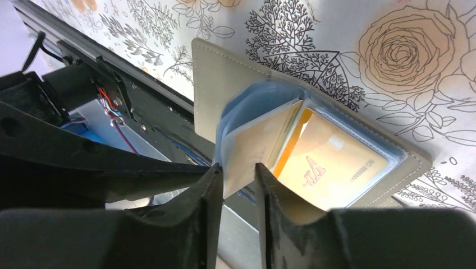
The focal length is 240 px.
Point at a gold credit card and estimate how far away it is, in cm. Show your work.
Pixel: (328, 165)
Opposite edges: (288, 141), (364, 191)
Span in pixels = sqrt((364 - 288)^2 + (191 - 141)^2) = 91 px
Real span ≈ 5.8 cm
Depth = focal length * real span / span in pixels = 240 * 5.8 / 91 = 15.3 cm
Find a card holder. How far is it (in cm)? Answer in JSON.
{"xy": [225, 72], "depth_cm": 17.5}
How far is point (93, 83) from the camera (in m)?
0.381
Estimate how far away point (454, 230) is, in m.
0.032
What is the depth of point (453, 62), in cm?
9.8
